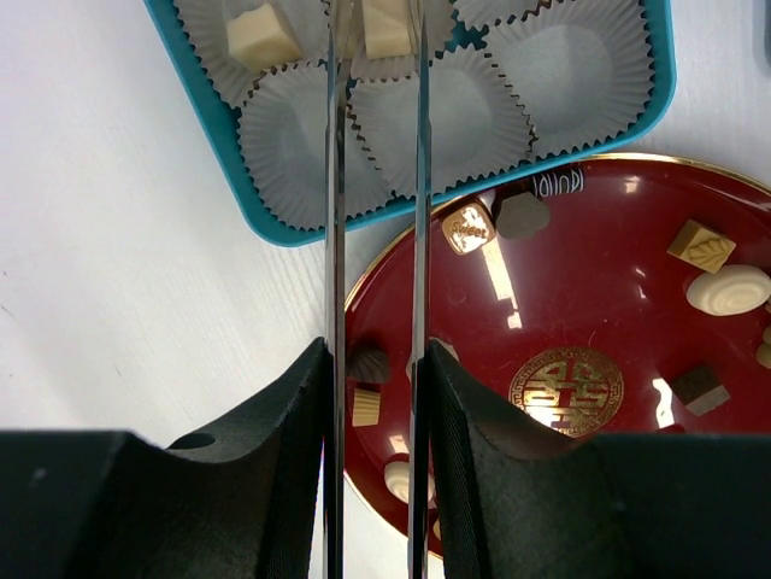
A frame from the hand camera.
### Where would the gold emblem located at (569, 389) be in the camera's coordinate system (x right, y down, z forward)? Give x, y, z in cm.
(11.5, 6.1, 29.6)

